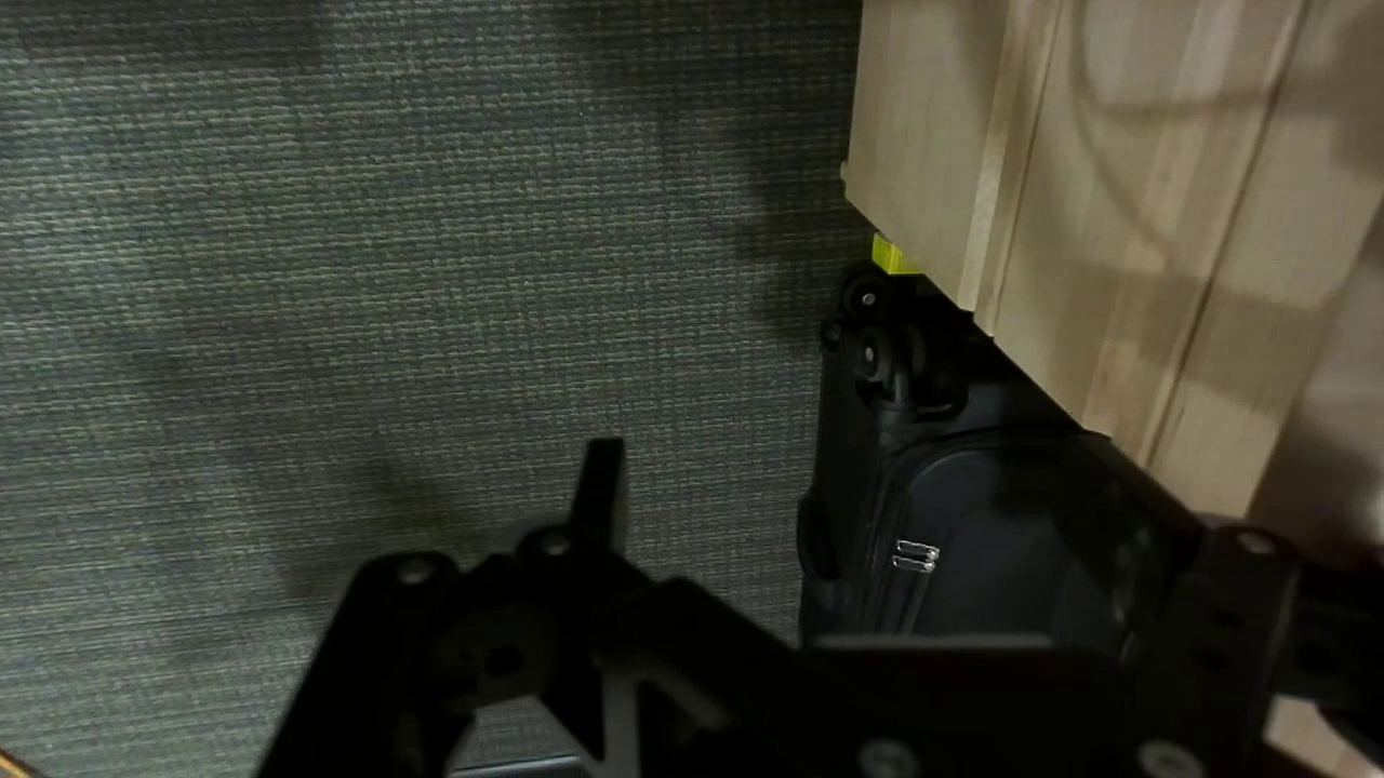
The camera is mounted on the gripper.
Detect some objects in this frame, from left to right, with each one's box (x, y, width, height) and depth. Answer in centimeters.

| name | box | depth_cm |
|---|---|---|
| black suitcase | [798, 266, 326, 387] | 69.0 |
| wooden cabinet | [843, 0, 541, 518] | 31.1 |
| yellow object | [871, 233, 51, 41] | 80.6 |

